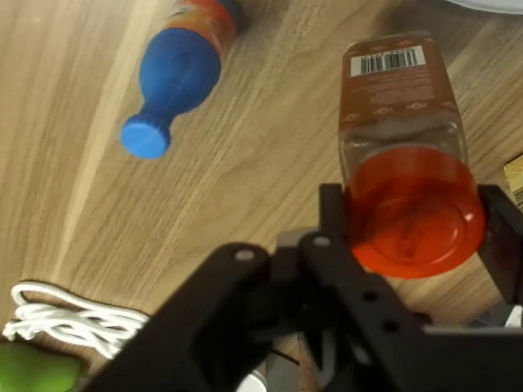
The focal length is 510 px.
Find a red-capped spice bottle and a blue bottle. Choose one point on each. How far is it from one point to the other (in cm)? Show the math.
Red-capped spice bottle: pixel (416, 217), depth ≈ 15.1 cm
Blue bottle: pixel (180, 68), depth ≈ 20.3 cm
Difference in the image plane ≈ 10.0 cm
Depth difference = 20.3 - 15.1 = 5.2 cm
Straight-line distance = √(difference in the image plane² + depth difference²) = √(10.0² + 5.2²) = 11.3 cm
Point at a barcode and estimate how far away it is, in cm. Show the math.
Location: (407, 58)
Opposite edges: (350, 66), (423, 55)
Size in the image = √((423 - 350)² + (66 - 55)²) = 74 px
True size ≈ 2.9 cm
Distance = focal length × true size / size in the image = 510 × 2.9 / 74 = 20.0 cm
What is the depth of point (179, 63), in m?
0.20
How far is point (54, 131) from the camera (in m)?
0.33
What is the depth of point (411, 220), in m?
0.15
